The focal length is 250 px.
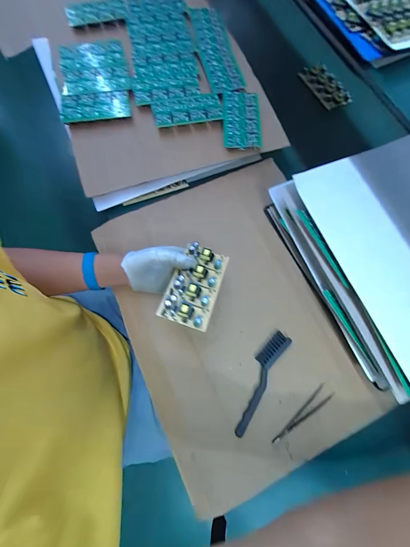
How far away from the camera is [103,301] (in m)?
0.584

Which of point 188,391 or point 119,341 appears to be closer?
point 188,391

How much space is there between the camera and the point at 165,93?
532 millimetres

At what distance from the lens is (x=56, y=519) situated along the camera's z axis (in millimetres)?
181

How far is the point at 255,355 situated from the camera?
0.421 m

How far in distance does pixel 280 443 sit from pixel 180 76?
0.738 metres

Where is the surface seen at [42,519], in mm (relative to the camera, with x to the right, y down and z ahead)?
(-112, 169, 172)

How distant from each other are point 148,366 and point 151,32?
2.440ft

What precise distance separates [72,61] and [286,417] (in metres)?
0.810

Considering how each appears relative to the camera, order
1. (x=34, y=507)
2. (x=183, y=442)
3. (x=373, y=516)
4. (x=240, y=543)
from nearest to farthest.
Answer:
(x=34, y=507) < (x=240, y=543) < (x=373, y=516) < (x=183, y=442)

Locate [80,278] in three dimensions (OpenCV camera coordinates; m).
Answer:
(-0.216, 0.008, 0.433)

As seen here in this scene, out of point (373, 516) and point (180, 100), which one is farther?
point (180, 100)

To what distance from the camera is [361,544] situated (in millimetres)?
230

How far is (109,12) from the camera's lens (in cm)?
59.9

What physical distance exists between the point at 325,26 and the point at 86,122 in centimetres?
83.2

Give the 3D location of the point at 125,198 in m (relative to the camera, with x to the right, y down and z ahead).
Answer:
(-0.156, -0.147, 0.488)

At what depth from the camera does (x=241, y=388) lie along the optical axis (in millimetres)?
409

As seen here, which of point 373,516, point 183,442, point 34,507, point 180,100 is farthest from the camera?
point 180,100

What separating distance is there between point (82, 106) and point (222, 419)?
2.128ft

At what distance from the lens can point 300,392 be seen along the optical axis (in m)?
0.408

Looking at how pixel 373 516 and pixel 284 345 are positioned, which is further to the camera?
pixel 284 345

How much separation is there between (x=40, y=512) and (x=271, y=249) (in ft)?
1.534

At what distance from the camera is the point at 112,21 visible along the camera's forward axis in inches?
23.51
